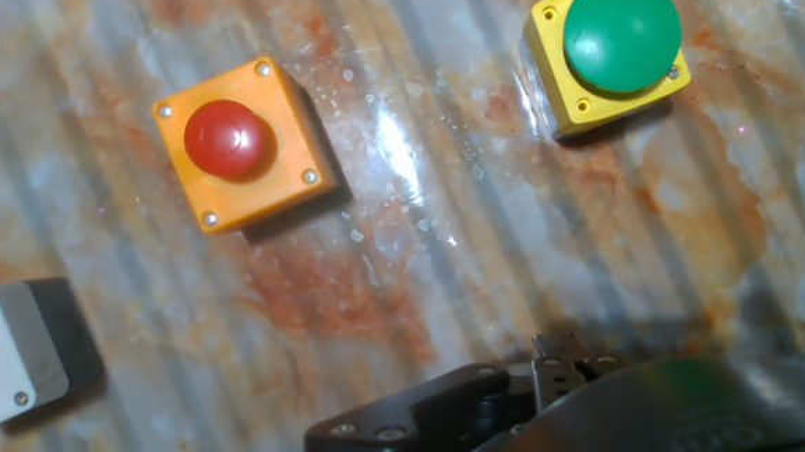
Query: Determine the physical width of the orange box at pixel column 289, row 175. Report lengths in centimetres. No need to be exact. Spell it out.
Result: eight centimetres
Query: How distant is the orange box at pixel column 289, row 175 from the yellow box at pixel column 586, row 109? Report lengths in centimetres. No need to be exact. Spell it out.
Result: seventeen centimetres
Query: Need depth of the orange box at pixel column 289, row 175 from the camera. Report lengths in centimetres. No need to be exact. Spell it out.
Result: thirty-five centimetres
